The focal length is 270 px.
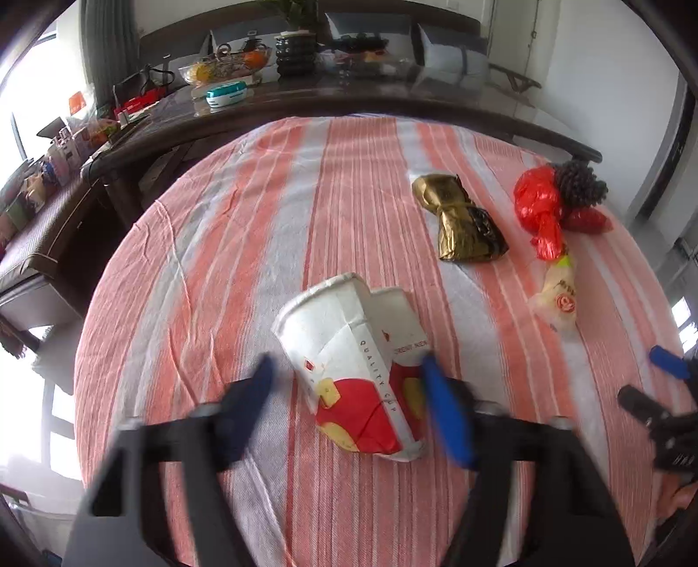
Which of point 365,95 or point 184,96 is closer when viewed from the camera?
point 365,95

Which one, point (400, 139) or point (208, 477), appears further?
point (400, 139)

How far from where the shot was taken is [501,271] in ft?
0.558

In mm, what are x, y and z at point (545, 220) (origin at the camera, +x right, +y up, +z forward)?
(158, 58, 167)

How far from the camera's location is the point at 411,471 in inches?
3.89

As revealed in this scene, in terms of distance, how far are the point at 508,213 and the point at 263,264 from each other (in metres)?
0.218

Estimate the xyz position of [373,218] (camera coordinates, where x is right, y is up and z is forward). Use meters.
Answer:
(0.018, 0.055, 0.194)

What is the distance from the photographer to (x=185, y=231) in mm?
184

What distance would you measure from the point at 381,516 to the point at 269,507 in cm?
4.9

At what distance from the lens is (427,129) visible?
0.984 ft

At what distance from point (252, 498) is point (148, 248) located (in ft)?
0.643

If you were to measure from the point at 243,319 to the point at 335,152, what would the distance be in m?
0.203

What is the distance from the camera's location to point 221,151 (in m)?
0.262

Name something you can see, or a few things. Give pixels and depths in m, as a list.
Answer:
- striped cloth (244,244): 0.175 m
- crushed cup (353,366): 0.093 m
- red bag (538,204): 0.177 m
- gold wrapper (463,221): 0.167 m
- pale packet (560,300): 0.131 m

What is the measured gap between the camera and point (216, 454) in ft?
0.196

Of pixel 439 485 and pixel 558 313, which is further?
pixel 558 313

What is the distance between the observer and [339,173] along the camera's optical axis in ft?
0.759

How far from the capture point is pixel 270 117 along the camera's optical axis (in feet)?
1.127
